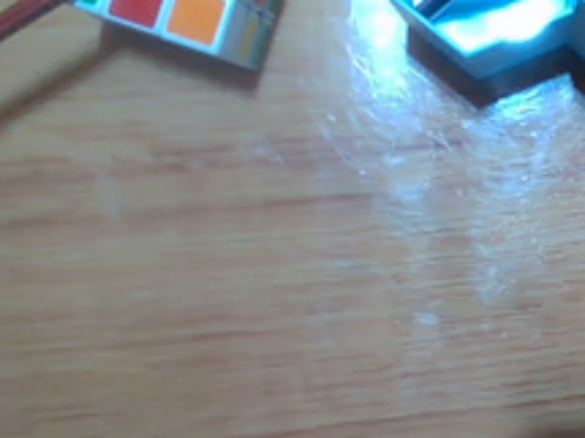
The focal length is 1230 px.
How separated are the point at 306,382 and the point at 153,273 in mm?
65

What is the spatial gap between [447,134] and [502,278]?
5.3cm

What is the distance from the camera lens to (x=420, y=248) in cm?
42.5

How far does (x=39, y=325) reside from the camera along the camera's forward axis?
0.45 metres

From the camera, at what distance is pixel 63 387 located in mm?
449

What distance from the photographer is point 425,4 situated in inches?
16.01

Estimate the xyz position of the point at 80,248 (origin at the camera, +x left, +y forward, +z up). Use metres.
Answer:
(0.072, 0.446, -0.010)

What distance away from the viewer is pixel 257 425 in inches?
17.19

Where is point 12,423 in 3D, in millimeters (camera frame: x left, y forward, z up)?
(95, 452, -71)

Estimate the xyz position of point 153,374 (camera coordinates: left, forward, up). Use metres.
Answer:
(0.047, 0.443, -0.054)

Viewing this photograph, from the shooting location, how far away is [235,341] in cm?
43.7

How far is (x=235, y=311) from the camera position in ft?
1.43

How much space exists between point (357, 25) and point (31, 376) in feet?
0.54

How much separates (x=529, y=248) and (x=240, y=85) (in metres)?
0.11

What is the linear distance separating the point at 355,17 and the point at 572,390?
149 millimetres

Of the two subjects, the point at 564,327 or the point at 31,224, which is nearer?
the point at 564,327

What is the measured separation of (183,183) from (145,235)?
0.02m

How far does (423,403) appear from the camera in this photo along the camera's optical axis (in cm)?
42.6

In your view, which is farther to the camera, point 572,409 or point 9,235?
point 9,235

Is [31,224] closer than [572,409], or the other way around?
[572,409]

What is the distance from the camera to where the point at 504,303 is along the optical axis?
420 mm
